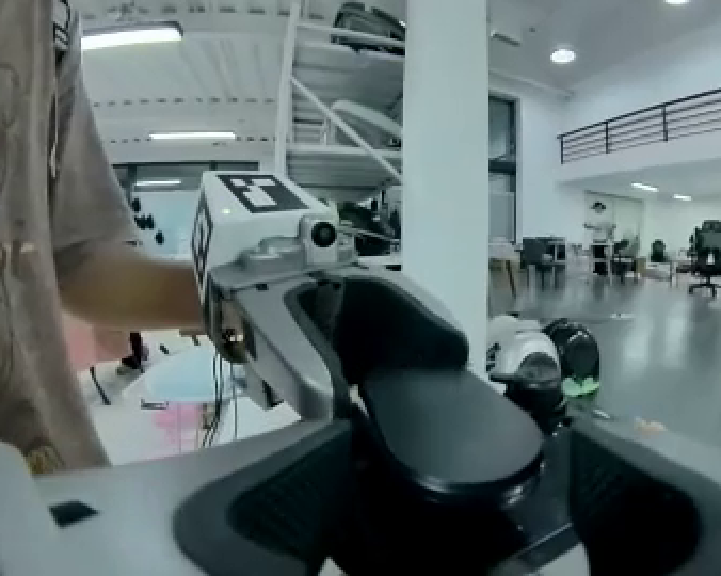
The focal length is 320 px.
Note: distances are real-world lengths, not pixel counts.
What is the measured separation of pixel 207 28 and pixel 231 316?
302.1 cm

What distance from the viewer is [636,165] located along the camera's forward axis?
4.414 metres

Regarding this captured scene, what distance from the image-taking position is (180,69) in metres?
3.000

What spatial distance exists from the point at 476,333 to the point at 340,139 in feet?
3.069

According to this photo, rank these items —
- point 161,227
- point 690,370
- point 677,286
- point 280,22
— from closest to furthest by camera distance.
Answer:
point 690,370 < point 280,22 < point 677,286 < point 161,227

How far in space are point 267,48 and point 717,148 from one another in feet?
21.874

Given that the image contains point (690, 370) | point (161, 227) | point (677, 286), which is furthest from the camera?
point (161, 227)

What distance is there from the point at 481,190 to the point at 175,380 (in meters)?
1.164

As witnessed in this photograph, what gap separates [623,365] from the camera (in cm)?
157.5

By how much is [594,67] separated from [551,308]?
608.9 cm

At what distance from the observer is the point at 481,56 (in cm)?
92.2

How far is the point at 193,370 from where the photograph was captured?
1066 millimetres

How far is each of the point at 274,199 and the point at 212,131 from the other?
199.85 inches

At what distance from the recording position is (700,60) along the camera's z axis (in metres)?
2.731

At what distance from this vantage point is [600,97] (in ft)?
16.354

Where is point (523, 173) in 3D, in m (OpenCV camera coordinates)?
(3.441, -2.497, 6.046)

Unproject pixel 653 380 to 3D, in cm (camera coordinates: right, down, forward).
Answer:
(162.1, 58.5, 131.4)

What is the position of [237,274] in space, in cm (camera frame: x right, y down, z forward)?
(-7.3, -0.8, 19.5)

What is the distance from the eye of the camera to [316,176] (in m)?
1.731

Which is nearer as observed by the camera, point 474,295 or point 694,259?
point 474,295

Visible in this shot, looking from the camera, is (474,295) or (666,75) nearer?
(474,295)

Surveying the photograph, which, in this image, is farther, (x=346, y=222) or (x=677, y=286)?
(x=677, y=286)

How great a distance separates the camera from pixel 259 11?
209.3 cm
